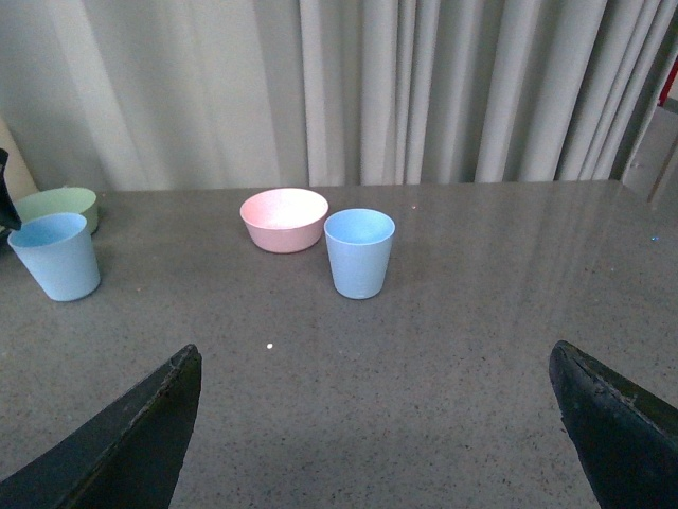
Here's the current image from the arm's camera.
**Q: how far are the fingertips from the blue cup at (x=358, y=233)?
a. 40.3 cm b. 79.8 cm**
a

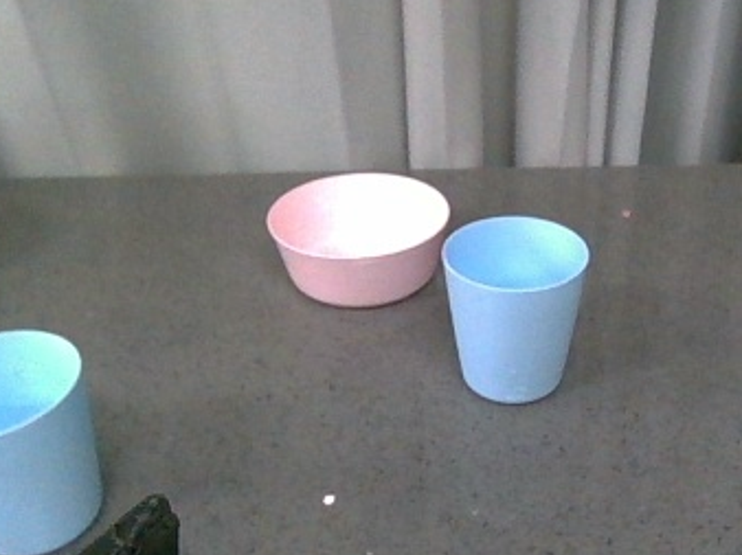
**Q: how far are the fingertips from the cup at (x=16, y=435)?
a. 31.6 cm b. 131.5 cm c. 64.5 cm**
a

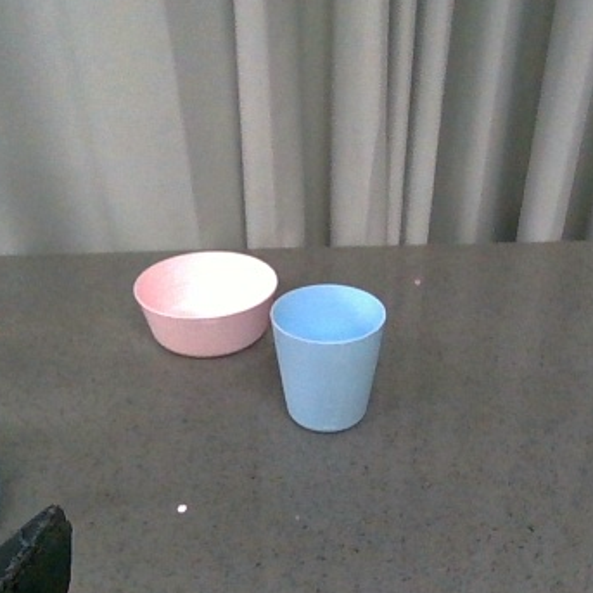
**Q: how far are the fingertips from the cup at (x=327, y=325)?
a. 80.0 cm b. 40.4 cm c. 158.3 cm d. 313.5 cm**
b

